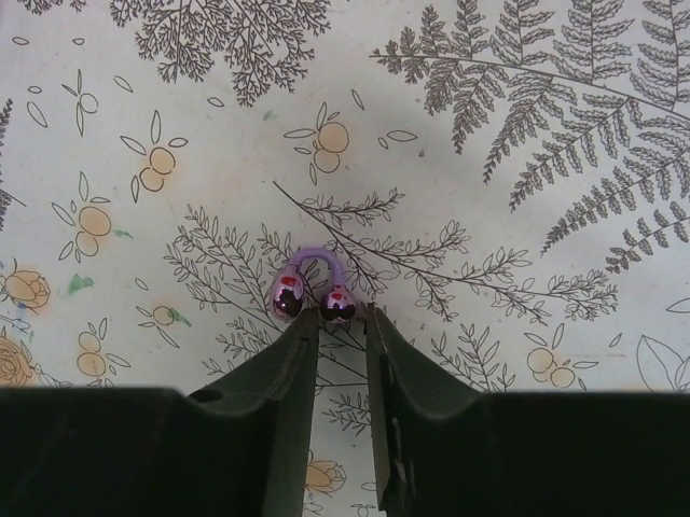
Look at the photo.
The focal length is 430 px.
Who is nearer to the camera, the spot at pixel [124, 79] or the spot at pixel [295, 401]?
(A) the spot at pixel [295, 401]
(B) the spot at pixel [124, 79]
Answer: A
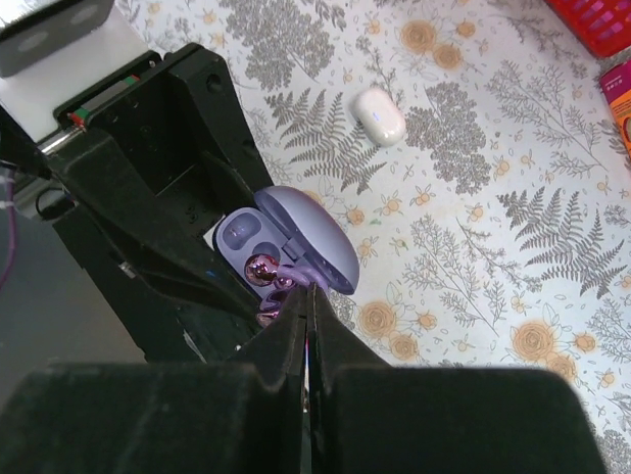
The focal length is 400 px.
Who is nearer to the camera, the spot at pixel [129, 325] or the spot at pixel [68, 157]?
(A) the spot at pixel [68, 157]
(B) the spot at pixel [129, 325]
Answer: A
